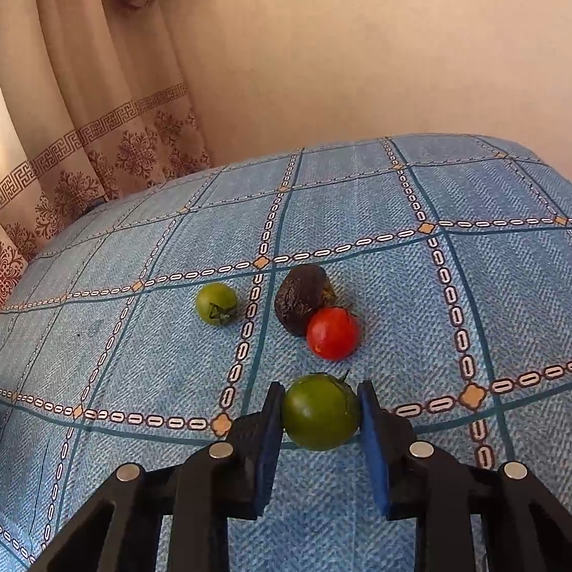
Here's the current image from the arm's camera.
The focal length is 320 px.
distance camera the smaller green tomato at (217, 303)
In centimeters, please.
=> 18.7 centimeters
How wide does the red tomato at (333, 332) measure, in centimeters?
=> 2.8 centimeters
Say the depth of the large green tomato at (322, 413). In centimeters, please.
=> 10.4 centimeters
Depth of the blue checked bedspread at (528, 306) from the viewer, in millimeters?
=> 156 millimeters
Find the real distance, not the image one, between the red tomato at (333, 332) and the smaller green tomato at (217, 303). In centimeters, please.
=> 7.8 centimeters
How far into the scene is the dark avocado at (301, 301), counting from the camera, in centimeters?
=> 16.3 centimeters
